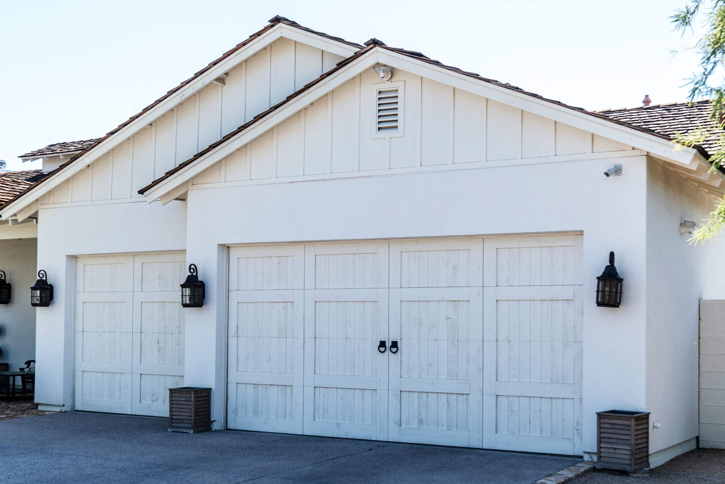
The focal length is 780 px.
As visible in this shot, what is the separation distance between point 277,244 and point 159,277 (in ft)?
8.50

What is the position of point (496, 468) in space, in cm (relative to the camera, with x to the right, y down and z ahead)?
(132, 224, 770)

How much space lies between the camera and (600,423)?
7645 mm

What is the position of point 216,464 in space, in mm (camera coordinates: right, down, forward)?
(-1516, 2317, 8086)

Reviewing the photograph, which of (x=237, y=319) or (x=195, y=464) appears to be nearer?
(x=195, y=464)

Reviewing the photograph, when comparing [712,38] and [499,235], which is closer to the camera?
[712,38]

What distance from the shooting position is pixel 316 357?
9789 millimetres

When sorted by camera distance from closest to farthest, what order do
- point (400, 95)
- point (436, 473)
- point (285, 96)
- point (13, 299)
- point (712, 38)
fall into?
point (712, 38) < point (436, 473) < point (400, 95) < point (285, 96) < point (13, 299)

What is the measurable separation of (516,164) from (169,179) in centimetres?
467

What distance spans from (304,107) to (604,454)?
5324 mm

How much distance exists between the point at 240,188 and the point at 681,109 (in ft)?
20.9

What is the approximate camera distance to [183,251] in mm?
11531

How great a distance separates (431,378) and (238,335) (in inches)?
111

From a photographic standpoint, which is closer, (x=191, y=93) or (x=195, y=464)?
(x=195, y=464)

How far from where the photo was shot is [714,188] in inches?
378

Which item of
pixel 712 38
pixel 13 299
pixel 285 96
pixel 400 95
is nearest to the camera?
pixel 712 38

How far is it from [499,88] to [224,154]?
12.3ft

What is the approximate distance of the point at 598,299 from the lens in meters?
7.87

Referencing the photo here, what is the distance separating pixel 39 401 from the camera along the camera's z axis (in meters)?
12.5

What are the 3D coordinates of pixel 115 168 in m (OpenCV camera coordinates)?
(-3.88, -1.16, 12.22)

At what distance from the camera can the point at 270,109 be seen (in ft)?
32.0

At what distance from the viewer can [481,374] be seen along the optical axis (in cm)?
877

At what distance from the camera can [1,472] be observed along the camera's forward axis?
779cm
